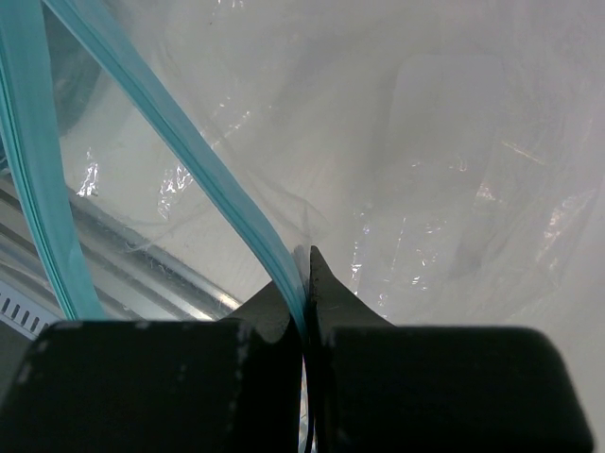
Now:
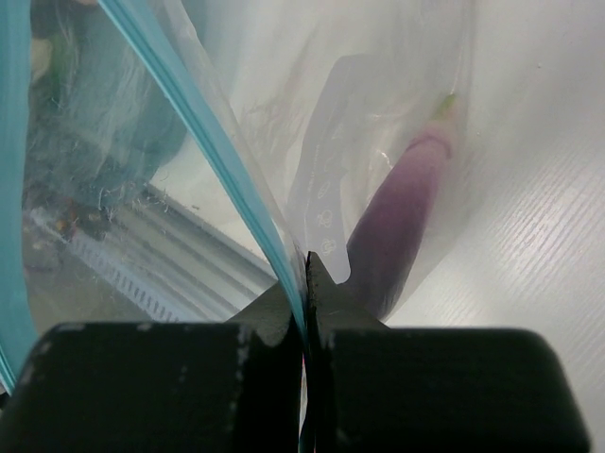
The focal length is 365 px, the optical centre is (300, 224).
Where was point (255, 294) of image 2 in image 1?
[163, 304]
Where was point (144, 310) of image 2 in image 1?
[2, 324]
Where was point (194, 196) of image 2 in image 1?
[92, 182]
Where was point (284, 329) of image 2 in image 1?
on the gripper
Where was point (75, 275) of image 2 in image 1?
out of view
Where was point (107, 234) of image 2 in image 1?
out of view
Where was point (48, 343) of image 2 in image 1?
on the gripper
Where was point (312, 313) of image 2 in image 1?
on the gripper
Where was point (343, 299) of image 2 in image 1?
on the gripper
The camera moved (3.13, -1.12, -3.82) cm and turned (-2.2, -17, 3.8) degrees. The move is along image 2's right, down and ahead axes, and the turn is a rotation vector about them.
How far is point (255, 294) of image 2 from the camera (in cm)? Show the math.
Match in image 1: (163, 304)
Lens distortion: small
With the camera's turn undone = (163, 304) rotated by (2.2, 17, -3.8) degrees = (282, 290)
Shift in x = 282 - 255 = 27 px
Pixels from centre = 282 - 300 = -18 px
Depth = (focal length * move right - pixels from centre * move ahead) / shift = (365 * 3.13 - (-18) * (-3.82)) / 27 = (1142.45 - 68.76) / 27 = 1073.69 / 27 = 39.8 cm
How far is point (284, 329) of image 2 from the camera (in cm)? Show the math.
Match in image 1: it moves with the camera, so can't triangulate
Depth ≈ 7.8 cm
